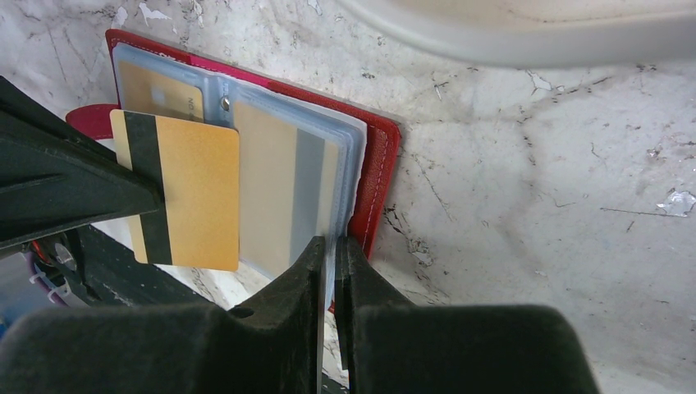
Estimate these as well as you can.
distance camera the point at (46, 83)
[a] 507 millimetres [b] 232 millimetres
[b] 232 millimetres
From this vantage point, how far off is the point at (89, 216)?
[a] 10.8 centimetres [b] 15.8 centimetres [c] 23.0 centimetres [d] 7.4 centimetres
[b] 15.8 centimetres
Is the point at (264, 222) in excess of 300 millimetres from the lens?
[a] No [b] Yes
[a] No
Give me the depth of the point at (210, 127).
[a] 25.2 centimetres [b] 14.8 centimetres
[b] 14.8 centimetres
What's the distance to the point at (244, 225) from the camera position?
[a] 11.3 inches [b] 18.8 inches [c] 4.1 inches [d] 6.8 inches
[d] 6.8 inches
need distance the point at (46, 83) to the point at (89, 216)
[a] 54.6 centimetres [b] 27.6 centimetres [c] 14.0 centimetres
[c] 14.0 centimetres
